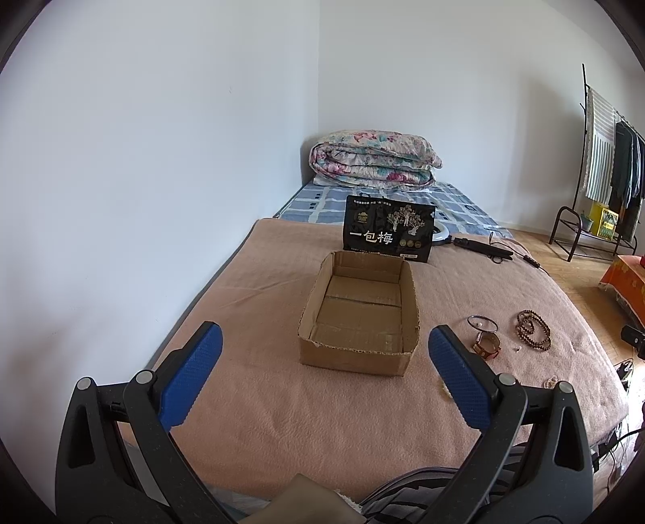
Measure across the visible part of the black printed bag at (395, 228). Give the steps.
Real span ≈ 23.5 cm
Opposite edges: (344, 221), (432, 234)
Span in pixels = √((432 − 344)² + (234 − 221)²) = 89 px
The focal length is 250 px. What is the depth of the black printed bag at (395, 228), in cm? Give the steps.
Depth = focal length × real span ÷ span in pixels = 250 × 23.5 ÷ 89 = 66.0 cm
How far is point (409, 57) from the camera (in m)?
1.299
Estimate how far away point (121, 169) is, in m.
0.262
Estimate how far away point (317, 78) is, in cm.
143.8
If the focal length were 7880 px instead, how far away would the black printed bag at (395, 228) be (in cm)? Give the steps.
Depth = focal length × real span ÷ span in pixels = 7880 × 23.5 ÷ 89 = 2080.7 cm
